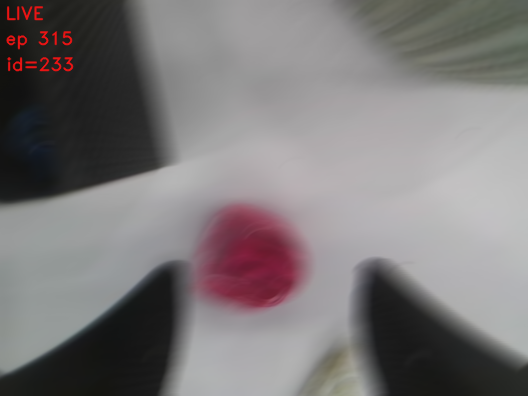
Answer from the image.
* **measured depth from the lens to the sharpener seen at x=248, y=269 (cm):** 15.7
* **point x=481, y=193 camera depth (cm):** 18.3
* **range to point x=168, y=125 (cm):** 16.6
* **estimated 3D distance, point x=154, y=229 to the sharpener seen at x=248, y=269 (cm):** 4.4
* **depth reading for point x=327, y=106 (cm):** 17.2
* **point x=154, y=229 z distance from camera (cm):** 16.9
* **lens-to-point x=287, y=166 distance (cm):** 17.2
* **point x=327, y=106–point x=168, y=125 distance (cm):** 6.7
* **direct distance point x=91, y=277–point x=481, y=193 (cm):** 17.2
